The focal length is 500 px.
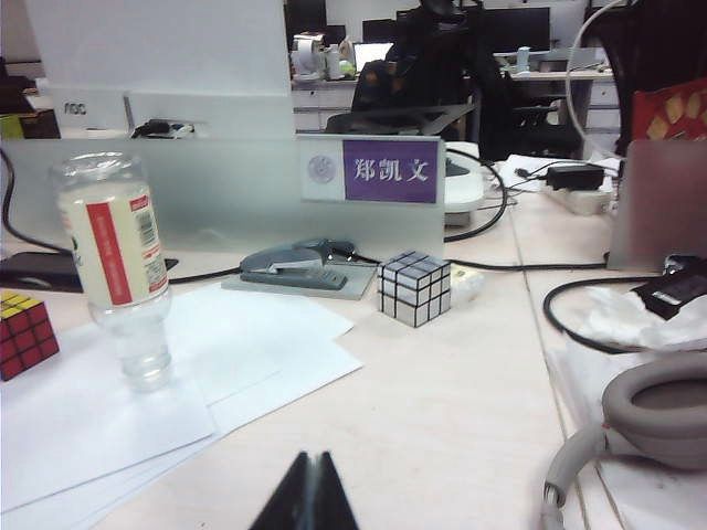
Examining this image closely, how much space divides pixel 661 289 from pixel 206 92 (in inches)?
27.19

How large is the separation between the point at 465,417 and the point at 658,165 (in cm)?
39.0

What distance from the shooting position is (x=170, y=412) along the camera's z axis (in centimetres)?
41.8

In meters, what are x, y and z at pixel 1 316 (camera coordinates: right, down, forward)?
(-0.327, 0.048, 0.460)

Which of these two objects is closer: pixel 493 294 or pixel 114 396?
pixel 114 396

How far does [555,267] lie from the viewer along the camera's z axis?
0.646 m

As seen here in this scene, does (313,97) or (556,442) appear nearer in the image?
(556,442)

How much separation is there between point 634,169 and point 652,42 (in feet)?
0.789

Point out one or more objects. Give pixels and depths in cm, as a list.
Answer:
- plastic bottle (116, 265): 38.1 cm

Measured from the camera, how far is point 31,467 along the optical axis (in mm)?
366

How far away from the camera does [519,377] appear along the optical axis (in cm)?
44.5

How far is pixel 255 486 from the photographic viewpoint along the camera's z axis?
34.6 cm

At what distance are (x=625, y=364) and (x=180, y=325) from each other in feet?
1.454

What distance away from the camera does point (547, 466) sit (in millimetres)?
353

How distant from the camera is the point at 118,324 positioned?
0.405m

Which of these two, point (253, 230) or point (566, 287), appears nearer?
point (566, 287)

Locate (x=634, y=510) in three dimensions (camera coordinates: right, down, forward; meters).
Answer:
(0.171, 0.154, 0.314)

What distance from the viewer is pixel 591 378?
1.403 ft
